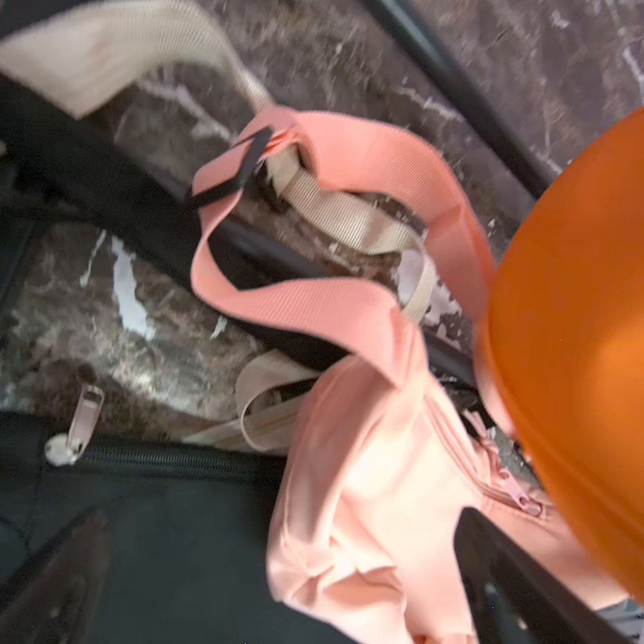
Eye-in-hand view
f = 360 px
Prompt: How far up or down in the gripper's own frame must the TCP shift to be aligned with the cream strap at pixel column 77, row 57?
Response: Move the gripper 4.4 in up.

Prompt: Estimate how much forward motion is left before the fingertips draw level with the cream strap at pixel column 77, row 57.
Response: 4.3 in along the approach axis.

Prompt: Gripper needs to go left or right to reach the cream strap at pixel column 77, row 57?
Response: Confirmed: left.

